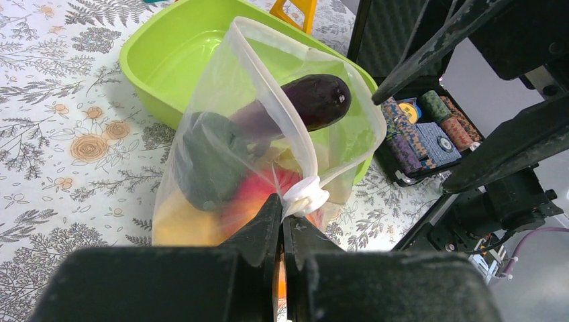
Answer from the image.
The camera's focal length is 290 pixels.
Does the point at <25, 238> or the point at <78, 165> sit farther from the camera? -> point at <78, 165>
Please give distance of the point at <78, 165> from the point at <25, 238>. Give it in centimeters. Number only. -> 9
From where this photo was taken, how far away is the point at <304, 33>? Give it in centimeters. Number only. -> 50
